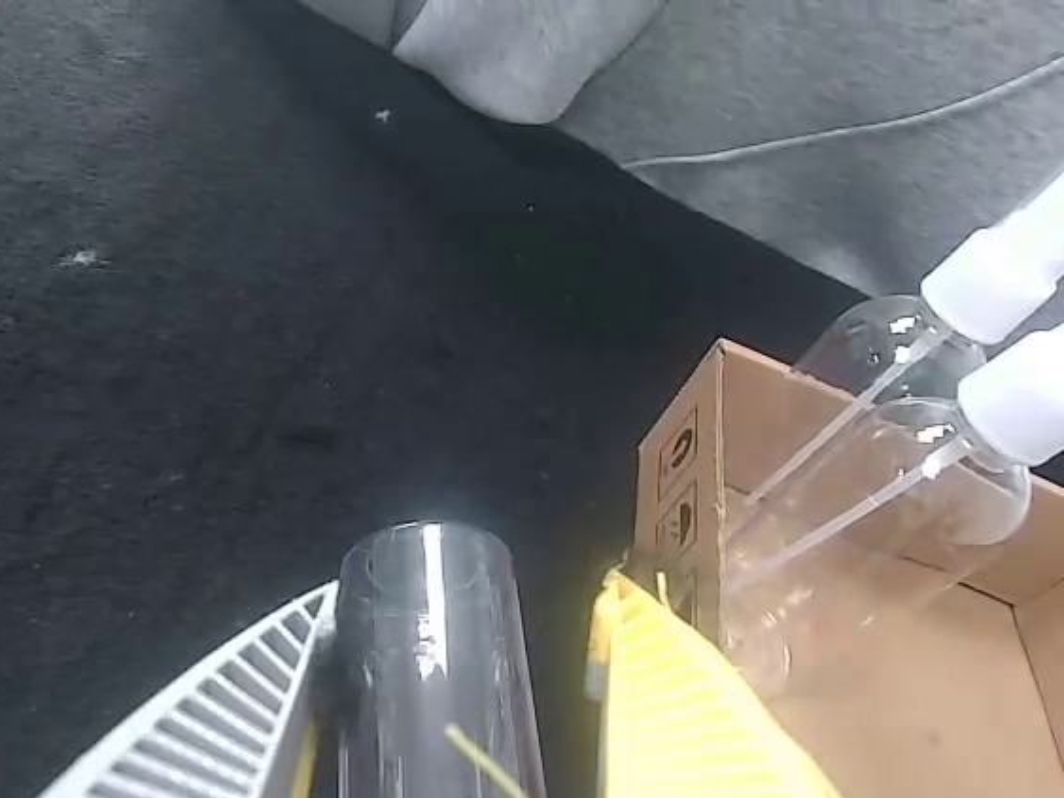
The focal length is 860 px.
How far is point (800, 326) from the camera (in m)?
0.40
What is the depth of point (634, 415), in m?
0.32
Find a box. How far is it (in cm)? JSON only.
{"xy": [936, 742], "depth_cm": 26.6}
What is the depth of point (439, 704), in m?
0.12
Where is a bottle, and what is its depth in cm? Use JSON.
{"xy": [894, 348], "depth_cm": 22.7}
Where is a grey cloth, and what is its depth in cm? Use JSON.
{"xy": [857, 133], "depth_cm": 37.1}
